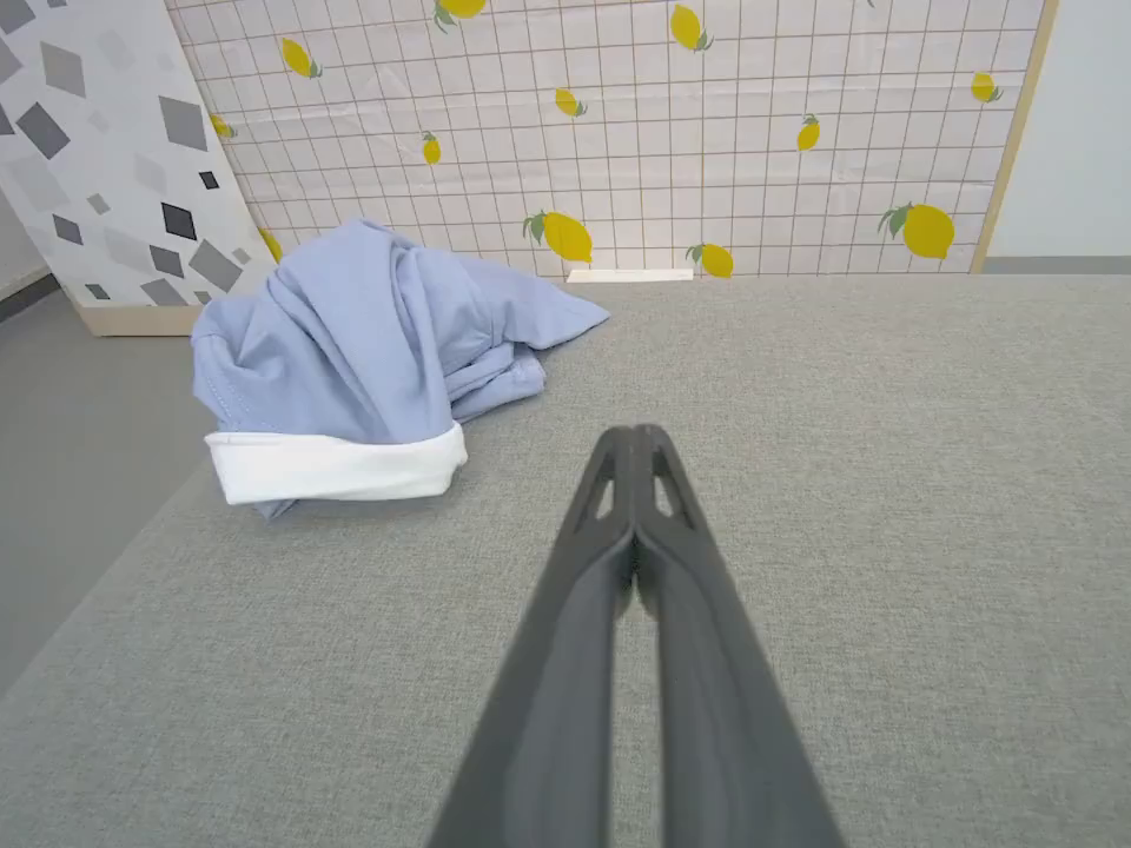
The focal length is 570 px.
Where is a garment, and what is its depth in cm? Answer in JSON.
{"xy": [390, 331], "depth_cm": 28.5}
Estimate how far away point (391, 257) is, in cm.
31.0
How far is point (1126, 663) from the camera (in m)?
0.202
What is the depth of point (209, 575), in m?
0.280
